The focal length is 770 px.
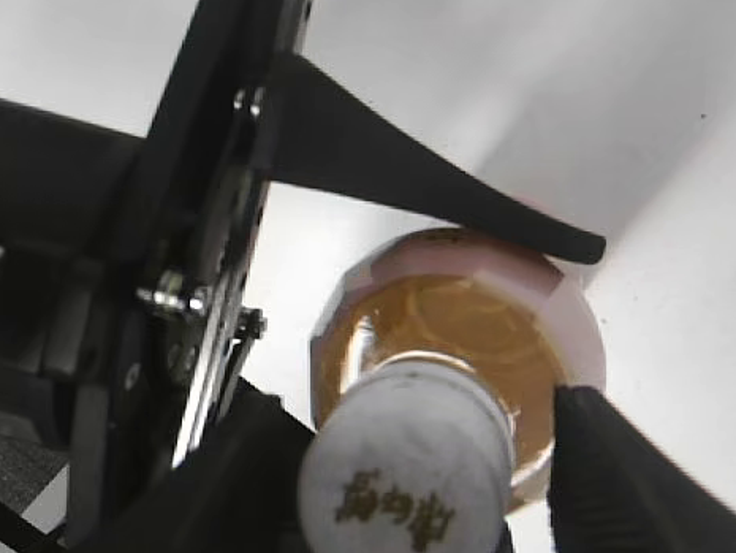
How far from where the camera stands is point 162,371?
165 millimetres

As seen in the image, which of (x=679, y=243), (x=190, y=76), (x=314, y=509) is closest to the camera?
(x=314, y=509)

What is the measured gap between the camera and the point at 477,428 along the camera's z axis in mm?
107

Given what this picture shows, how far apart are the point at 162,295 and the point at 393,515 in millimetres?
61

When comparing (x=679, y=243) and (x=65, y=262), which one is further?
(x=679, y=243)

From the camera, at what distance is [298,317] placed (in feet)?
1.15

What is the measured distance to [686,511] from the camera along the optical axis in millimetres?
81

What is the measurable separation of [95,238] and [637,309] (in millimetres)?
229

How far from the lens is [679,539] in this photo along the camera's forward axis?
76mm

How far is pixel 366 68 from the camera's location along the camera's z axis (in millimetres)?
321

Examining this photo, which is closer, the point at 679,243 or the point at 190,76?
the point at 190,76

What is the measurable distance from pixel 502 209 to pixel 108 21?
0.26m

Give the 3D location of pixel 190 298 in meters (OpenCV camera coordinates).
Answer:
(-0.031, 0.004, 0.140)

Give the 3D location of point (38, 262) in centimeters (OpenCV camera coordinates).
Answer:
(-5.3, -0.2, 13.1)

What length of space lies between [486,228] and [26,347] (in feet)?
0.28

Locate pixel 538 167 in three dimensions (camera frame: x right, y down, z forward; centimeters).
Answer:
(6.8, -4.4, 30.7)

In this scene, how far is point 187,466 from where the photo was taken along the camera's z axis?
0.10 meters

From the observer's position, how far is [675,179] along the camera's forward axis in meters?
0.29

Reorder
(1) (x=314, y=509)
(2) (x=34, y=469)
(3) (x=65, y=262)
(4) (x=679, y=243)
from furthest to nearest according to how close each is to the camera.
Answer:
(2) (x=34, y=469), (4) (x=679, y=243), (3) (x=65, y=262), (1) (x=314, y=509)

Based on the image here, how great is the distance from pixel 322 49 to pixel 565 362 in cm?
21.7

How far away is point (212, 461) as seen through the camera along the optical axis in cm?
9.6

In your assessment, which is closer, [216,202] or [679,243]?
[216,202]

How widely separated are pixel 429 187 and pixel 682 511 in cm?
8.5
